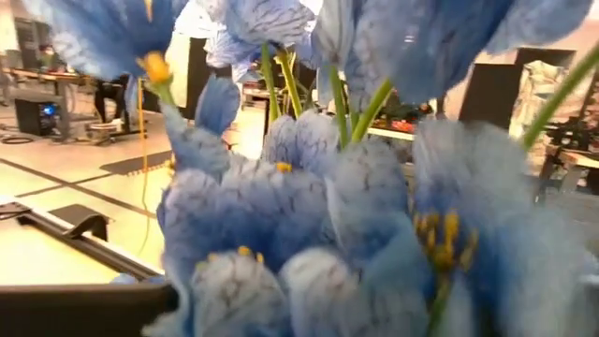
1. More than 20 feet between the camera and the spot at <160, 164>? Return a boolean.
False
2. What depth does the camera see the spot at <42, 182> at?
9.7 feet
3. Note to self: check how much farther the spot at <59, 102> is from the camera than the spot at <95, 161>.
2.7 feet
